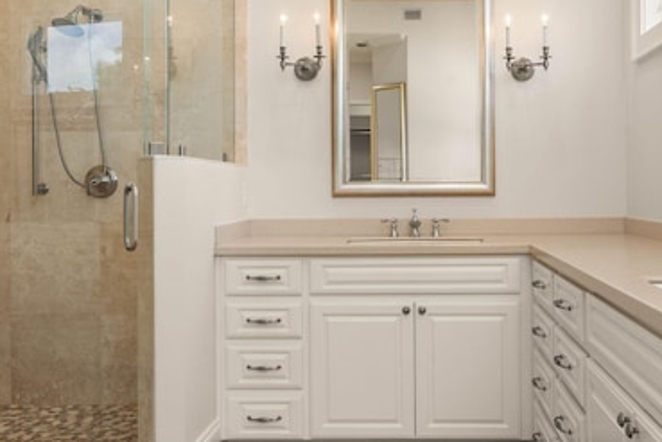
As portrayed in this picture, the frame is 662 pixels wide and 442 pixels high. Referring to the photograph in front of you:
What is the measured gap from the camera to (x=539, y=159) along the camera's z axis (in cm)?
268

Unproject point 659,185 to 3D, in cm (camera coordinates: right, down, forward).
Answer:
(142, -15, 224)

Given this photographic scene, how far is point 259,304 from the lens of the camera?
2392mm

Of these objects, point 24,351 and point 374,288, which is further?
point 24,351

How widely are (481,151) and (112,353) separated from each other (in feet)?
6.66

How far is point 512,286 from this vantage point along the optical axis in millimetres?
2231

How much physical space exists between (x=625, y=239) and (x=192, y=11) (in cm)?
209

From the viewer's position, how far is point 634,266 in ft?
4.97

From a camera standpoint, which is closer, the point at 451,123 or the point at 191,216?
the point at 191,216

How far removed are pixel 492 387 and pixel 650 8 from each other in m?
1.85

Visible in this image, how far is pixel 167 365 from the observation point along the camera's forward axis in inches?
83.0

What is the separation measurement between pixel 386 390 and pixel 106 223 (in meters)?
1.55

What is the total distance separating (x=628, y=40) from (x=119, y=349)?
2875mm

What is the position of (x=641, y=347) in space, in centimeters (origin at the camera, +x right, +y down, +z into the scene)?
(64, 26, 110)

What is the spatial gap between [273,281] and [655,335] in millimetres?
1600

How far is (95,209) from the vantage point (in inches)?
113

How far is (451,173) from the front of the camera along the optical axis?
271cm

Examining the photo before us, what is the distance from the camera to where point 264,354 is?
2402 millimetres

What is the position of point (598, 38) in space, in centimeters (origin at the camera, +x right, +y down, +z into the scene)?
(133, -91, 260)

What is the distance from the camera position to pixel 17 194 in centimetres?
289

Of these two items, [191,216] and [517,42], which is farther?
[517,42]
